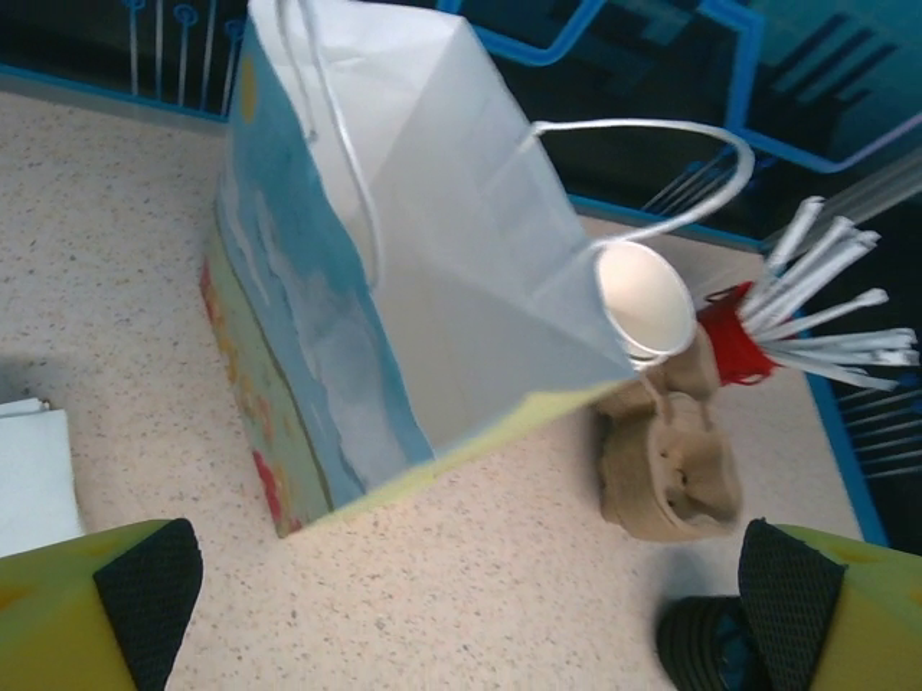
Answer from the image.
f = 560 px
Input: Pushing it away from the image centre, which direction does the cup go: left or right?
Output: right
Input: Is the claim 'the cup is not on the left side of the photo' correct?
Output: yes
